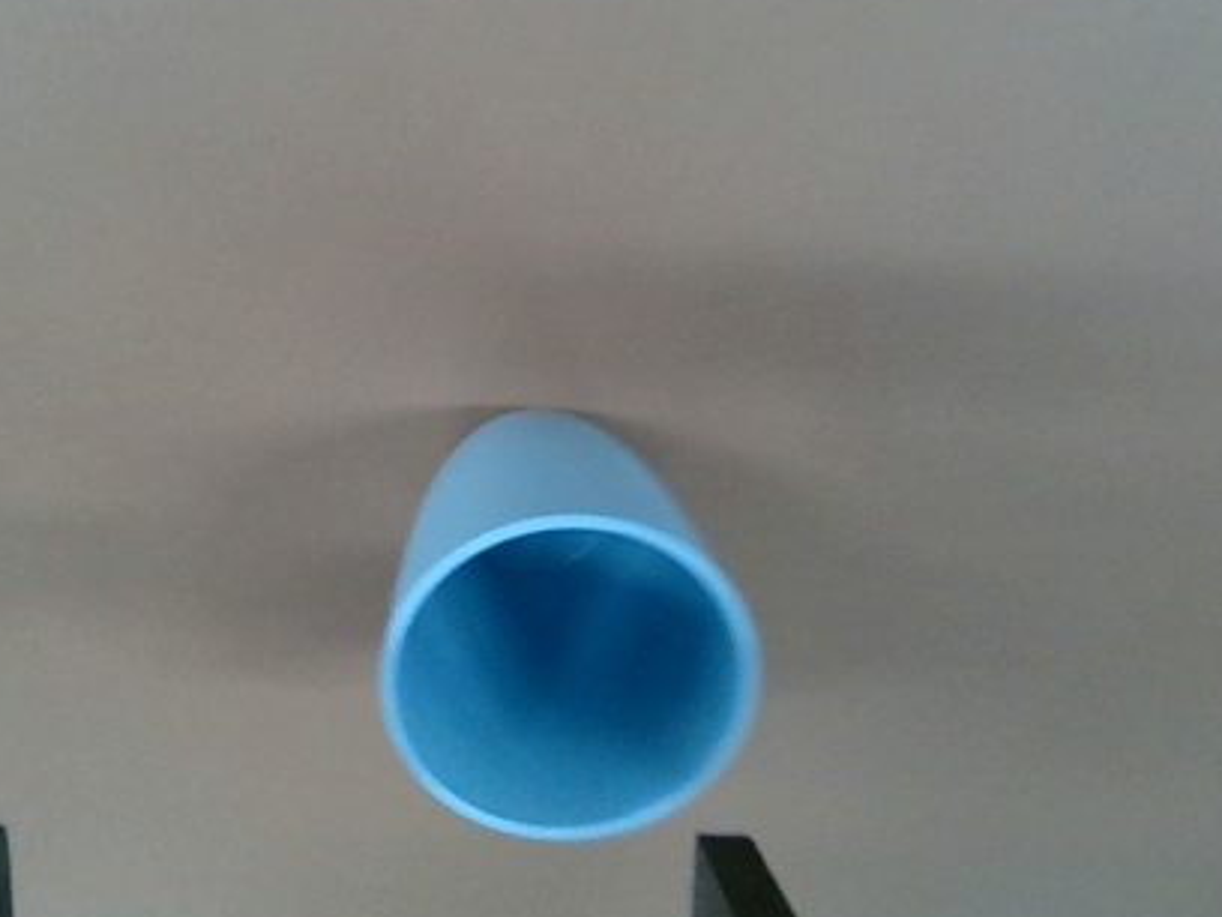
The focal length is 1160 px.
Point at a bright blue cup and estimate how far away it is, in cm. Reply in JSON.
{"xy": [567, 675], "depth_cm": 29.7}
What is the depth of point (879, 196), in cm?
30.9
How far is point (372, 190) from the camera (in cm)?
30.9
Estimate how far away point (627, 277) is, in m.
0.317
